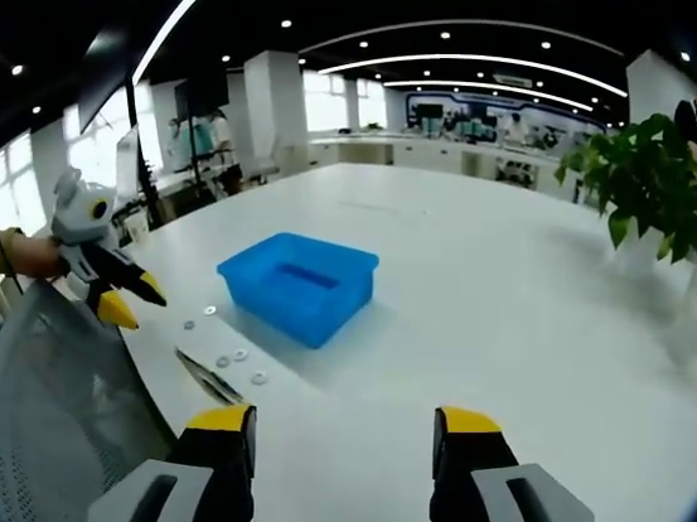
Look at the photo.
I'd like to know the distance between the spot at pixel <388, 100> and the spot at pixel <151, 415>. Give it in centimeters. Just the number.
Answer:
713.0
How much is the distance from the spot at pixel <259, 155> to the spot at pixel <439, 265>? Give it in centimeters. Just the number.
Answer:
432.8
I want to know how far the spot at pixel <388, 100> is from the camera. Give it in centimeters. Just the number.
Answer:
579.3
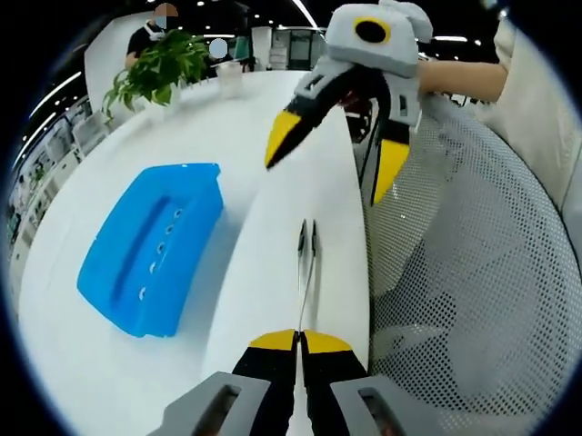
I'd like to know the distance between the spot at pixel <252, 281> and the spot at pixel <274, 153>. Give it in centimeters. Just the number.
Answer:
10.5
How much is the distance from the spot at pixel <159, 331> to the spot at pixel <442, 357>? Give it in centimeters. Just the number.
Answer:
21.2
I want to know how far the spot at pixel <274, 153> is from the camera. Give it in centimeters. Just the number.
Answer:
13.0
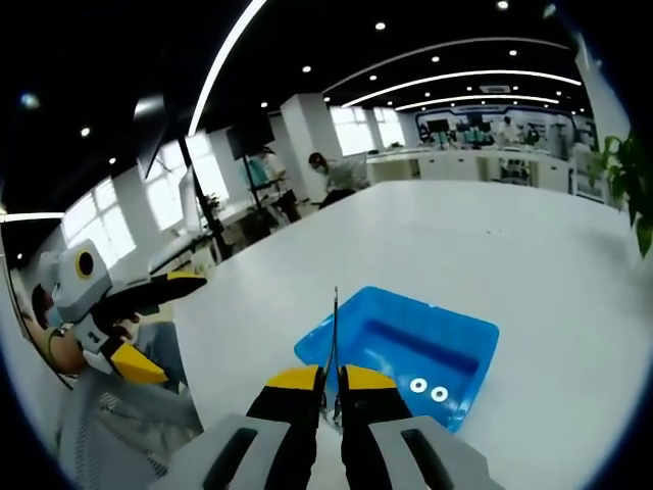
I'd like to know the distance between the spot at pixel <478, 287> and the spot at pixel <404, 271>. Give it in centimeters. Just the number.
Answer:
13.2
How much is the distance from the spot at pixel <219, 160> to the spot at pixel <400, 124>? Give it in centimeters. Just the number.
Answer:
537.2
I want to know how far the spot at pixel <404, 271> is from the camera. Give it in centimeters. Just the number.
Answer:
35.7
